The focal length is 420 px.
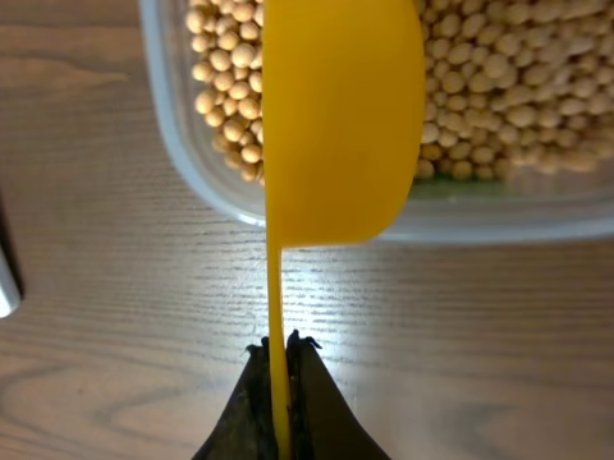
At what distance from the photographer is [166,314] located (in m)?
0.244

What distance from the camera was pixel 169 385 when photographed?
26.3cm

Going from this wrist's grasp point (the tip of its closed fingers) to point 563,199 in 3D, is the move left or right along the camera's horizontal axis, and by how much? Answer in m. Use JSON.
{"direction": "right", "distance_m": 0.083}

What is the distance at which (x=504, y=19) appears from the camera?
0.426ft

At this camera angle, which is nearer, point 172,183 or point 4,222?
point 172,183

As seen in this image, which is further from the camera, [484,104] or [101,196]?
[101,196]

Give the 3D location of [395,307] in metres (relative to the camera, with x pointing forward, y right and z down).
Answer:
(0.221, 0.046, 0.040)

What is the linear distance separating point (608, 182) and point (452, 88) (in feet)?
0.171

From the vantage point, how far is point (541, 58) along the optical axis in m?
0.132

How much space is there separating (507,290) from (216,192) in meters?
0.153

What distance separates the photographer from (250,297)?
231 millimetres

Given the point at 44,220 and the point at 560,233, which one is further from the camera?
the point at 44,220

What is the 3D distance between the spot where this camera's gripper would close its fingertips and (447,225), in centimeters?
6.9

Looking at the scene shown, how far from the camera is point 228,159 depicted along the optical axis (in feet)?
0.454

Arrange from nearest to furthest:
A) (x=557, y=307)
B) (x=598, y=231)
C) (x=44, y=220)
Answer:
(x=598, y=231), (x=557, y=307), (x=44, y=220)

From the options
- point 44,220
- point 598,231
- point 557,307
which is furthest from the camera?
point 44,220

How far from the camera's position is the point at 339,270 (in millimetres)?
217

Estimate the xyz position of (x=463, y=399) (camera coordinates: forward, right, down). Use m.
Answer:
(0.235, 0.085, 0.093)

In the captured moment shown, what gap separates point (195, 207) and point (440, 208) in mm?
132

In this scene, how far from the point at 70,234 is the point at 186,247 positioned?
0.073 m

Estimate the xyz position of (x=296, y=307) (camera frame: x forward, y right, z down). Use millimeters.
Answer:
(229, -6, 43)

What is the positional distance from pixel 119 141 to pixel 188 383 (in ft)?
0.511

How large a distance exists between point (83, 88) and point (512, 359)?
10.23 inches

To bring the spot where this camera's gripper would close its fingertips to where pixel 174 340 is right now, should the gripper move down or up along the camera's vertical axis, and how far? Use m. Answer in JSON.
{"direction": "down", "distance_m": 0.034}

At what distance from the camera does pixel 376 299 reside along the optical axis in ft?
0.724

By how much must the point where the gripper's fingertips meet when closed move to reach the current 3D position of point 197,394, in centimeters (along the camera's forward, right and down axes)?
(16.8, -6.2, 7.2)

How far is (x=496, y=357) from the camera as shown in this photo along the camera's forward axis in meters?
0.222
